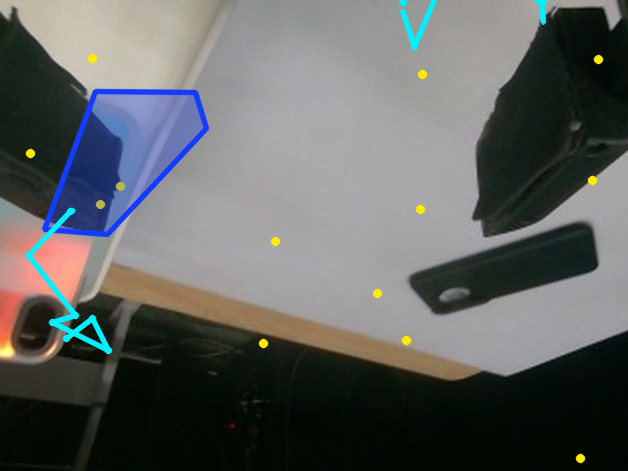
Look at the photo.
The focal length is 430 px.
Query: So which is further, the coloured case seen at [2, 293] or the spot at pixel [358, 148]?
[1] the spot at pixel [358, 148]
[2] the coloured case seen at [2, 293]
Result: 1
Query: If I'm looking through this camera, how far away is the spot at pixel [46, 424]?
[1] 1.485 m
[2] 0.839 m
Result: 1
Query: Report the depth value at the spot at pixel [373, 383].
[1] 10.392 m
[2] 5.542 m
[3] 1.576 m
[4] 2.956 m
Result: 3
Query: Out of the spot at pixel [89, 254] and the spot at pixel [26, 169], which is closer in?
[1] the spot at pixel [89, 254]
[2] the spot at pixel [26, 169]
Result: 2
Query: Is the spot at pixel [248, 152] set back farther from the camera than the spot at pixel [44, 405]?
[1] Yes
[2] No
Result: 2
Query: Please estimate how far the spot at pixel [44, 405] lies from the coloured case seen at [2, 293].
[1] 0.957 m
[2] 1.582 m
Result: 2
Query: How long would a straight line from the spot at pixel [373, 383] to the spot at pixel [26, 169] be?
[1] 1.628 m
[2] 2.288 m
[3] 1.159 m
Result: 1
